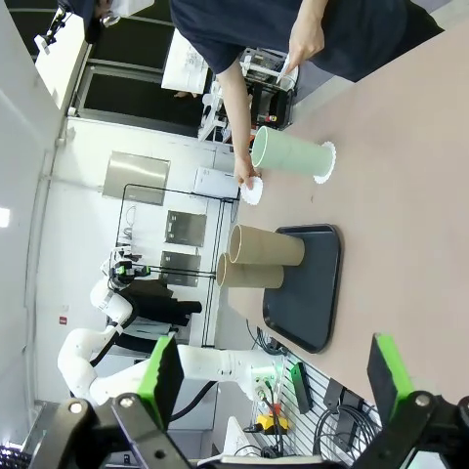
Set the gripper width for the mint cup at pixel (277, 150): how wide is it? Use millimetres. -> About 74 millimetres, judging by the image.
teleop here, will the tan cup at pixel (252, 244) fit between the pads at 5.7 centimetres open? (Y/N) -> N.
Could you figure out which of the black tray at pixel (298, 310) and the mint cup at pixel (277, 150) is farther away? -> The black tray is further.
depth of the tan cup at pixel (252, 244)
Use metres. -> 0.741 metres.
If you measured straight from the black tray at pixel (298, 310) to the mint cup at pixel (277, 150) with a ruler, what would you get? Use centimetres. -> 35.6 centimetres
